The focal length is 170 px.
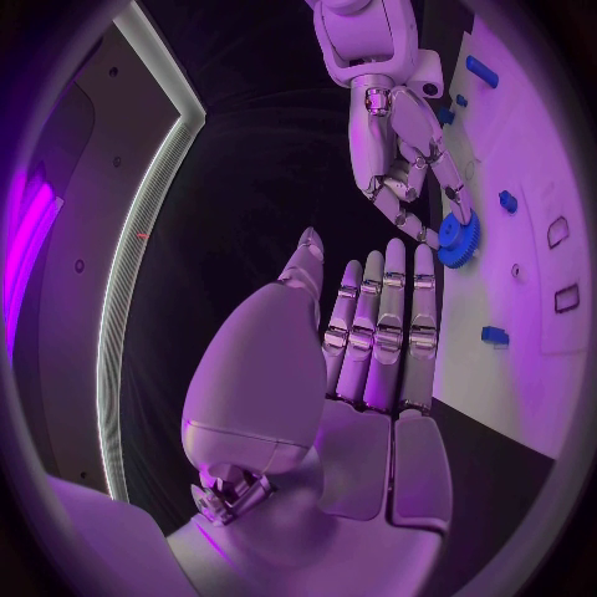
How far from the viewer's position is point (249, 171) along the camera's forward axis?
691mm

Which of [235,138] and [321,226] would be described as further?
[235,138]

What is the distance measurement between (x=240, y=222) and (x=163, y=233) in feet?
2.099

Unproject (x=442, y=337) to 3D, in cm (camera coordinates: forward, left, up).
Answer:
(19.2, -20.2, -4.5)

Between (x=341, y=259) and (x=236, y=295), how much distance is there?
367 millimetres

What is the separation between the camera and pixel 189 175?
863 millimetres

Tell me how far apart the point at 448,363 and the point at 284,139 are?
0.894 meters

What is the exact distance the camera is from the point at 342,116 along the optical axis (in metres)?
0.635

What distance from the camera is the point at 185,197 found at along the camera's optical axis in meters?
0.817

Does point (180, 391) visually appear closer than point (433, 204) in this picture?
No

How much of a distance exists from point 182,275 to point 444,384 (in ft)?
3.048

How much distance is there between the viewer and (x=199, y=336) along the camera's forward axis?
590 mm

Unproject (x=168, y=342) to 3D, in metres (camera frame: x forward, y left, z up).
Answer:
(0.632, 0.613, -0.164)

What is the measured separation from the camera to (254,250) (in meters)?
0.594

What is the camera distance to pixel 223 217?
2.213 feet

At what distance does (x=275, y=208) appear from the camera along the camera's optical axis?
60.7 centimetres

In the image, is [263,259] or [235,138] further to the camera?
[235,138]

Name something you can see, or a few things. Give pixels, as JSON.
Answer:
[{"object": "gear", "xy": [457, 239]}]
